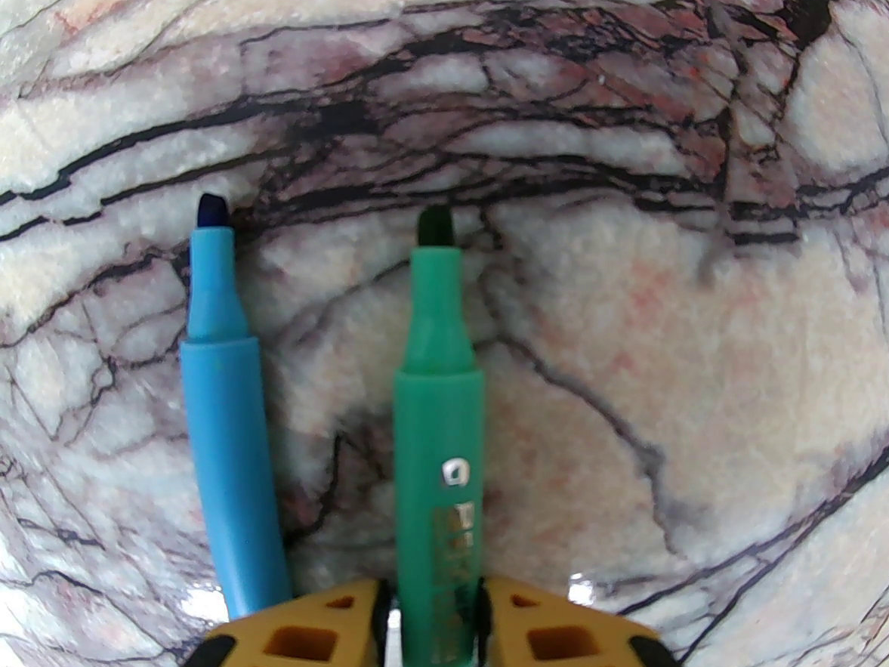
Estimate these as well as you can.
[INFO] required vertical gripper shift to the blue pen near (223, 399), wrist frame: 3 centimetres up
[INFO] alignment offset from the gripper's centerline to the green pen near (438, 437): 0 centimetres to the left, then 3 centimetres up
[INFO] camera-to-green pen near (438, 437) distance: 7 centimetres
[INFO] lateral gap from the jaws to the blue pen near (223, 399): 4 centimetres to the left
